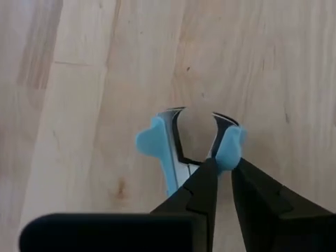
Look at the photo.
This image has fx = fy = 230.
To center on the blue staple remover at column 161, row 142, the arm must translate left.
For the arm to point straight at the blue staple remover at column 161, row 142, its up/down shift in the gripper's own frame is 5 mm up.
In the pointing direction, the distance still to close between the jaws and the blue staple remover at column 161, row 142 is 14 mm.
